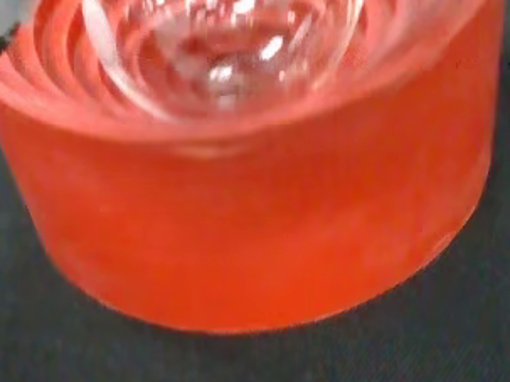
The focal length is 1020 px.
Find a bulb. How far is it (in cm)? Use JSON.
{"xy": [221, 10], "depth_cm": 17.5}
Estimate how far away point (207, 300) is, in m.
0.18
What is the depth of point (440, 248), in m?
0.18
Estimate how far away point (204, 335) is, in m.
0.19
